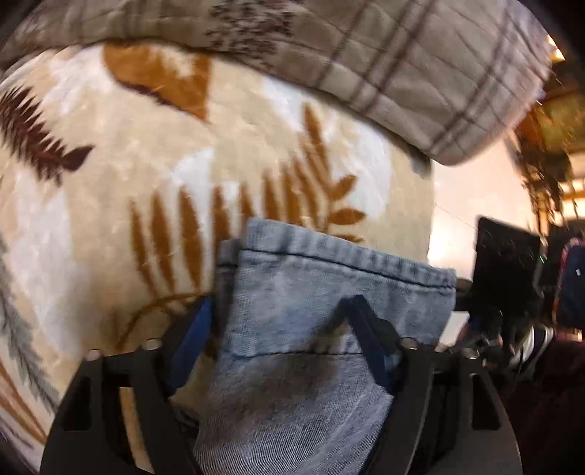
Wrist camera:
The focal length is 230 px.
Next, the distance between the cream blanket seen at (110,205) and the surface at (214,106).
About 8.1 centimetres.
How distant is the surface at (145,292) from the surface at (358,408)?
Roughly 14.8 centimetres in a straight line.
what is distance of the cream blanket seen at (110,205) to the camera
Depth: 9.3 centimetres.
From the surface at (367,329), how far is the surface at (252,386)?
Approximately 6.7 centimetres.
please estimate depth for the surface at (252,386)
Its depth is about 10.1 centimetres.
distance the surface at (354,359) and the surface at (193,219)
My estimate is 12.4 centimetres.
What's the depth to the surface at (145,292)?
I'd estimate 9.7 centimetres.
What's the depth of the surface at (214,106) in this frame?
The camera is 11.1 centimetres from the surface at (214,106).
